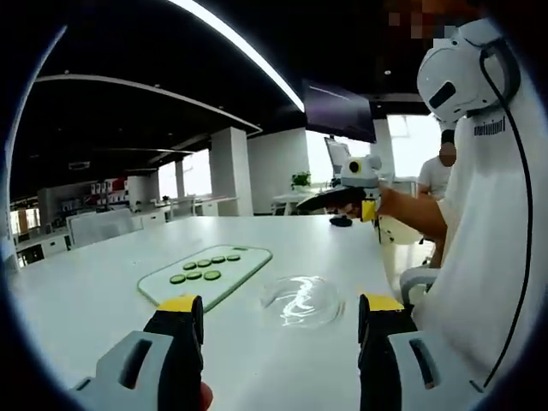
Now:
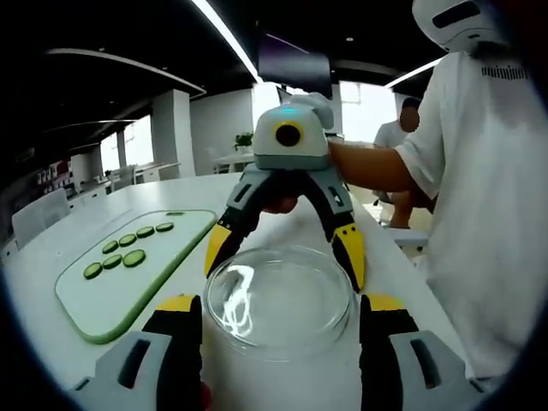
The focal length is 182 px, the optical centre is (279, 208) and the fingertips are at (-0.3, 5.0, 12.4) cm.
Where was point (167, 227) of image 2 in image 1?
[235, 258]
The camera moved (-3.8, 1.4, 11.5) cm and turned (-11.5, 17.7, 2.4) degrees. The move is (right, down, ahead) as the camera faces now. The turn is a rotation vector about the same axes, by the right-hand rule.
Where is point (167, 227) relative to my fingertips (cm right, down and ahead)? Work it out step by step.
In image 1: (235, 258)
Lens distortion: too large to triangulate
Depth ≈ 23.9 cm
Right of the camera ≈ -17.2 cm
Down from the camera ≈ 2.9 cm
Offset = (right, down, depth) - fingertips = (-17.2, 2.9, 23.9) - (-0.3, 5.0, 12.4) = (-16.9, -2.1, 11.5) cm
Is that point where the fingertips would close? no
